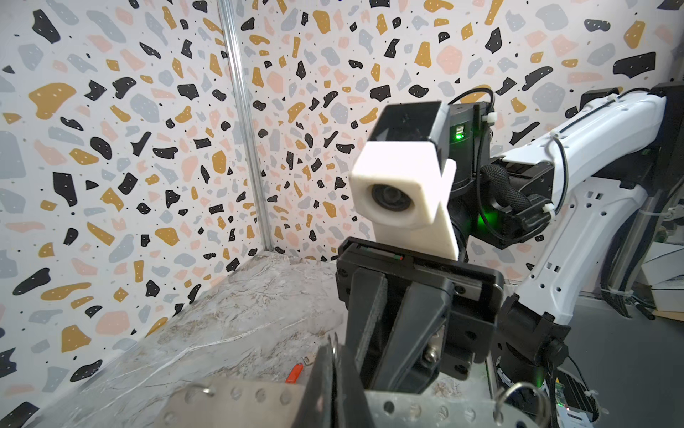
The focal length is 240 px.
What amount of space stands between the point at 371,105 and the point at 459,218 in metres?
0.566

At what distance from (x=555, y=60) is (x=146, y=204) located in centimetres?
97.0

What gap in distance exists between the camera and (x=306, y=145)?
2.588ft

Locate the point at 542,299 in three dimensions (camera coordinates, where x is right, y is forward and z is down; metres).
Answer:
(0.309, 0.358, 0.103)

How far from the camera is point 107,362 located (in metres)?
0.524

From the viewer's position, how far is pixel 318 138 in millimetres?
766

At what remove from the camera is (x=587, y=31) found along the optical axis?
1.581 ft

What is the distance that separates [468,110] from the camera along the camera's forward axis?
0.172m

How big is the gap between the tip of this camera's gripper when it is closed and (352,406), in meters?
0.030

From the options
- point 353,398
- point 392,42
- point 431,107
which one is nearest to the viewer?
point 353,398

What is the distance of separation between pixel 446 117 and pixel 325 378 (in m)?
0.103

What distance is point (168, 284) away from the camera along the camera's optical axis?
2.083ft

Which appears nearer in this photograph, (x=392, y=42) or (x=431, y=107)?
(x=431, y=107)

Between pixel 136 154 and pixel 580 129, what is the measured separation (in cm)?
78.4

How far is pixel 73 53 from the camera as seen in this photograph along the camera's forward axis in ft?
1.456

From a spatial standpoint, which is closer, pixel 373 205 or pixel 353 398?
pixel 353 398

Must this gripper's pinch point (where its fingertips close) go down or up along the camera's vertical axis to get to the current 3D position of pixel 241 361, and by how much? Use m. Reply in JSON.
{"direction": "down", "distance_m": 0.209}

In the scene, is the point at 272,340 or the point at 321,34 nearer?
the point at 272,340

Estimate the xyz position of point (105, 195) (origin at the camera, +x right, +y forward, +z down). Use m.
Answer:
(-0.487, 0.502, -0.061)

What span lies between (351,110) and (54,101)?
24.61 inches

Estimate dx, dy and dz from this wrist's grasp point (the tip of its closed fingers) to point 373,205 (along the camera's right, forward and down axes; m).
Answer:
(0.017, 0.014, -0.059)

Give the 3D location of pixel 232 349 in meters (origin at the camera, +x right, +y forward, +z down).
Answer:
(-0.228, 0.520, 0.251)

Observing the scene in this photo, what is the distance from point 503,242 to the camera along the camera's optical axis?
214mm

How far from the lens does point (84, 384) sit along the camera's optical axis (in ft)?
1.576

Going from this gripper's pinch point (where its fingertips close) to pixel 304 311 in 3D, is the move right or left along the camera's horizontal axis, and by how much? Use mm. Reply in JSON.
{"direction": "left", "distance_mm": 83}

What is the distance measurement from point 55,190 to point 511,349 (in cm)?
84.1

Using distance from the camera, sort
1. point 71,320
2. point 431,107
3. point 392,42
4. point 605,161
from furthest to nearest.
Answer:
point 392,42
point 71,320
point 605,161
point 431,107
